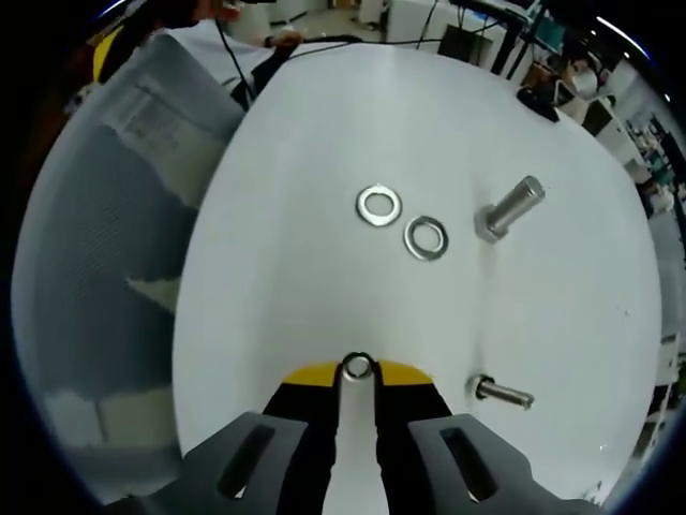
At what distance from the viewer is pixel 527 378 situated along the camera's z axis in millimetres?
129

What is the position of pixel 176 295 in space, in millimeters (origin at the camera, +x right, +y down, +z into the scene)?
(-152, 29, 154)

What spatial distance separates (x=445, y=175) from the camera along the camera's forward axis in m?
0.178

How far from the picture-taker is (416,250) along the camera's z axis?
15.7cm

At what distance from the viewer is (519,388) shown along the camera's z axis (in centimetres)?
12.7

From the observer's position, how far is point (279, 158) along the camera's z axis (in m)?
0.183

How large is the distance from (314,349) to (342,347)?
0.060ft

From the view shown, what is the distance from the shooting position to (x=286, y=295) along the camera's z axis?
0.489 ft

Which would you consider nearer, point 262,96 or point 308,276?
point 308,276

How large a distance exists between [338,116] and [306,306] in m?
0.187

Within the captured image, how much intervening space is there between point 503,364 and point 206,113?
388 mm

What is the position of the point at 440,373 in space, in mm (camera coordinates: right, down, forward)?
(61, 77, 134)

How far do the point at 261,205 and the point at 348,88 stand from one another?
185mm

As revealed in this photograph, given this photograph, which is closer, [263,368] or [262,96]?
[263,368]

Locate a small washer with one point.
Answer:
[348, 366]

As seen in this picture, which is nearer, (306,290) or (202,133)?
(306,290)

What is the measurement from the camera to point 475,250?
15.9 centimetres

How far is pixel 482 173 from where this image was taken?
0.181m
